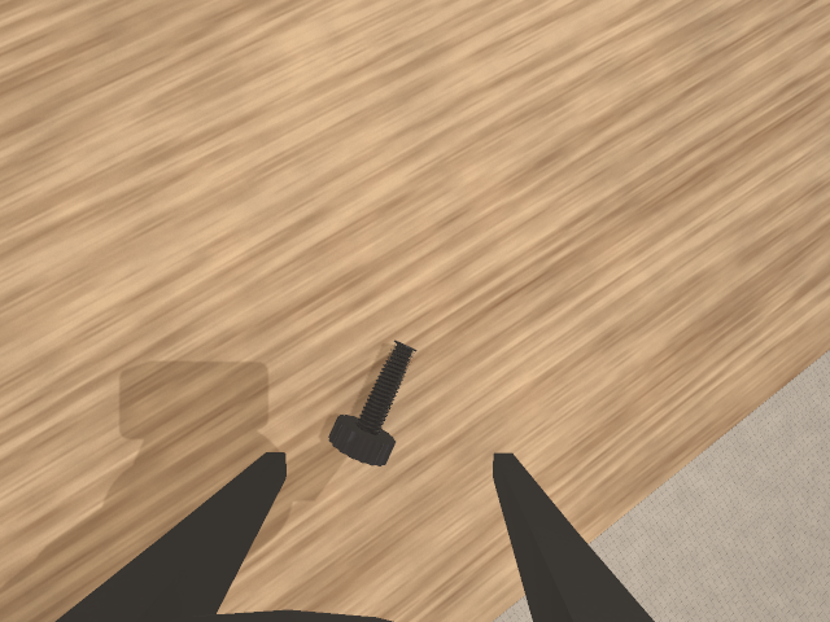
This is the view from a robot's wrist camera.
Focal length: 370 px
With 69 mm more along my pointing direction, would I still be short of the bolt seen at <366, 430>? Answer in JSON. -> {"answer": true}
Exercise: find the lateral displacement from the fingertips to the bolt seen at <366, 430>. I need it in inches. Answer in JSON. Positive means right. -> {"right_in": -0.9}
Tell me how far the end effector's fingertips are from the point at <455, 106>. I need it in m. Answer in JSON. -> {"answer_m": 0.239}
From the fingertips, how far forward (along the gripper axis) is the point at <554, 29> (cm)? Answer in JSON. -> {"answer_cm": 18.9}
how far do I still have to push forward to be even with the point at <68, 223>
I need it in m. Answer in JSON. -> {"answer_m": 0.113}
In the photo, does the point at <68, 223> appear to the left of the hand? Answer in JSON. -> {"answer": true}
